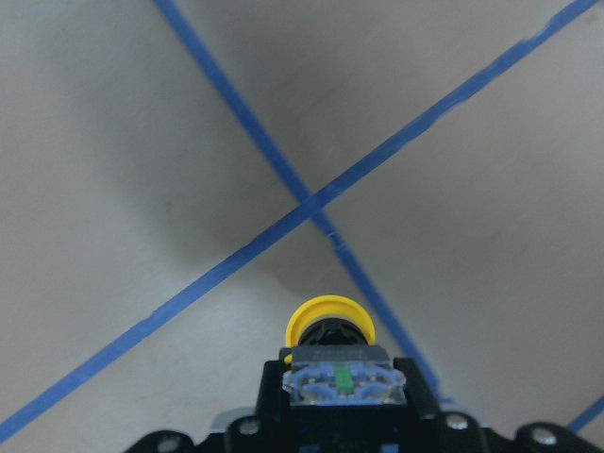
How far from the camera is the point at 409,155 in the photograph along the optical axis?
285 mm

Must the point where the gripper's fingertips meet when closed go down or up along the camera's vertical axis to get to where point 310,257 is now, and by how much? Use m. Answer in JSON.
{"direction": "up", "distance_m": 0.039}

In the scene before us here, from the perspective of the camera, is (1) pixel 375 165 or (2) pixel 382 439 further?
(1) pixel 375 165

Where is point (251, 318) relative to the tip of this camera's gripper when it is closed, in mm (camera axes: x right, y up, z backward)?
(-46, 0, -117)

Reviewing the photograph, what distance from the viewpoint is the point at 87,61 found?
0.256 m

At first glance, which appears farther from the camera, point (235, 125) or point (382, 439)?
point (235, 125)

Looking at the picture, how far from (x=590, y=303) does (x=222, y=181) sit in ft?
0.879

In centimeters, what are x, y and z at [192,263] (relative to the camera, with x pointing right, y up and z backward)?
(-6.9, -2.2, -27.0)

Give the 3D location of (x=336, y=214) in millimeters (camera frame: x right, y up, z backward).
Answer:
(20, 9, -280)

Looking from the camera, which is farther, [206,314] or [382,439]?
[206,314]

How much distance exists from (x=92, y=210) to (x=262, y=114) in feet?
0.386

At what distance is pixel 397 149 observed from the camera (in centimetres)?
28.3

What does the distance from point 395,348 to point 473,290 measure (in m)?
0.066

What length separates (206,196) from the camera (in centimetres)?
26.9

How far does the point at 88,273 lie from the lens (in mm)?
262

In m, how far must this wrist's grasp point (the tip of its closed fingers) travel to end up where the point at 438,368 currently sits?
0.160

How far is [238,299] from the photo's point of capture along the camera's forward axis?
0.275 m

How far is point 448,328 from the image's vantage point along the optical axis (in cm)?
29.5

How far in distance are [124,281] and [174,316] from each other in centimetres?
3.7

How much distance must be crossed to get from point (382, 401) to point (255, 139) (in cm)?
18.8

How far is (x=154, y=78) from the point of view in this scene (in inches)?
10.29

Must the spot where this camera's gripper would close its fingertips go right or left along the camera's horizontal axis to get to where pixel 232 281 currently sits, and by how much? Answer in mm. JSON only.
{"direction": "left", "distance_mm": 58}

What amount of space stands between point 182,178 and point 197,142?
0.024 metres

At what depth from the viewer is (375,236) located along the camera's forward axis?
28.5 centimetres

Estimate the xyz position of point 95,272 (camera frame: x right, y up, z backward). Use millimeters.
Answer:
(-125, -26, -263)
